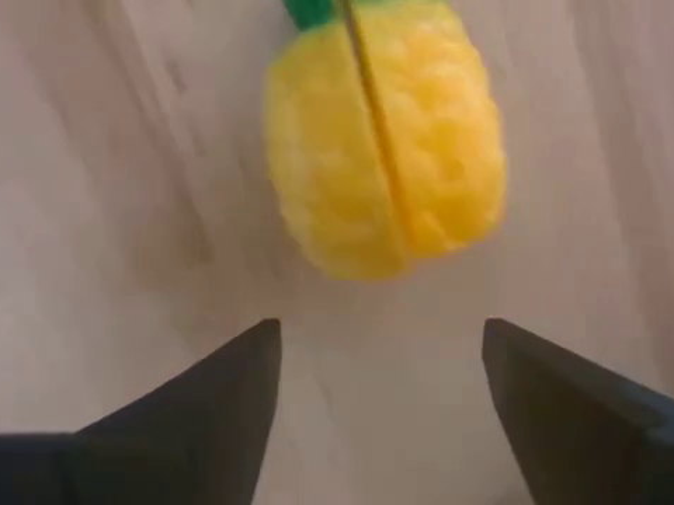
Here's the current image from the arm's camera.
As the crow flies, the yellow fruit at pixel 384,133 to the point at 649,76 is 9 centimetres.
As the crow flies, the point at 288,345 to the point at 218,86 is 7 centimetres.
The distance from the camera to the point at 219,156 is 12 centimetres.
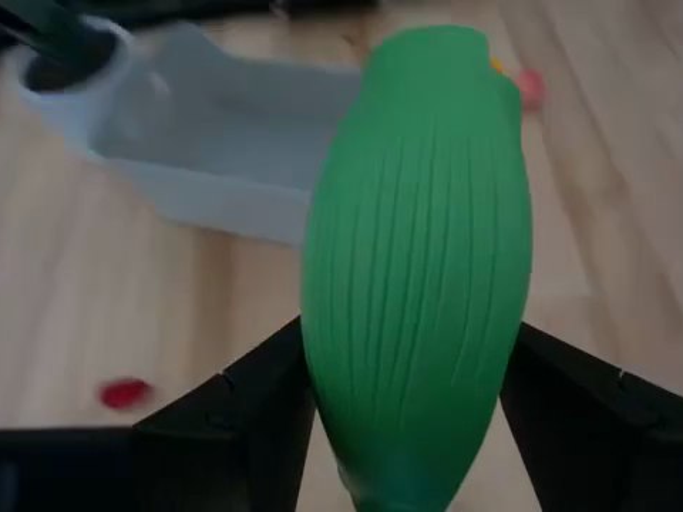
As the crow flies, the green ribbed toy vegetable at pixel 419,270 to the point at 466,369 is 2 centimetres.
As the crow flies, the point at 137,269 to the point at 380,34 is 32 centimetres.
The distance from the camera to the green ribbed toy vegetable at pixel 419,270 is 7 centimetres.
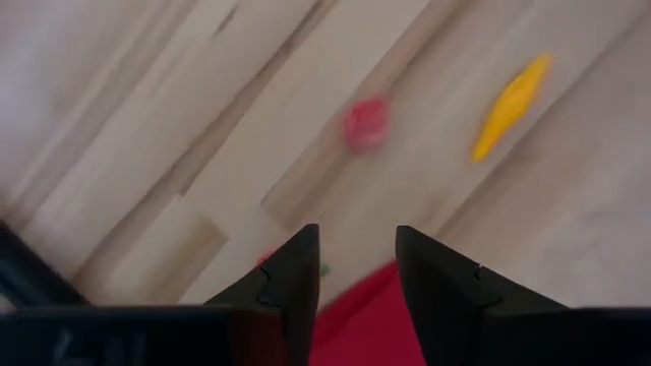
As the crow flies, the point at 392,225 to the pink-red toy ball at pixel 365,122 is 6 centimetres.
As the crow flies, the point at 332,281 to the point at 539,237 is 13 centimetres.
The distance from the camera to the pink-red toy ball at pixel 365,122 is 19 centimetres.
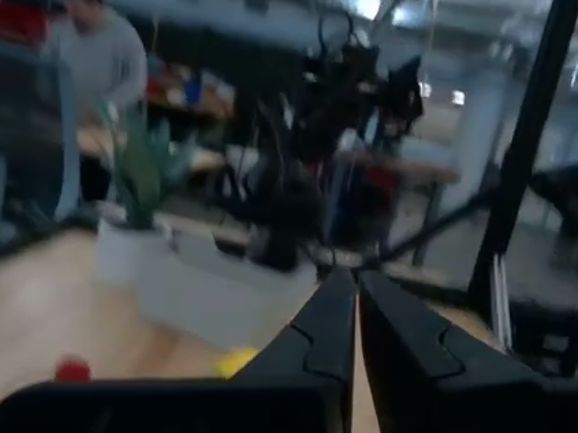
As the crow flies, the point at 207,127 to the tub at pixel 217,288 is 460 centimetres.
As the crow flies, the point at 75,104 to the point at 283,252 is 118 centimetres.
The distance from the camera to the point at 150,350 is 47 centimetres.
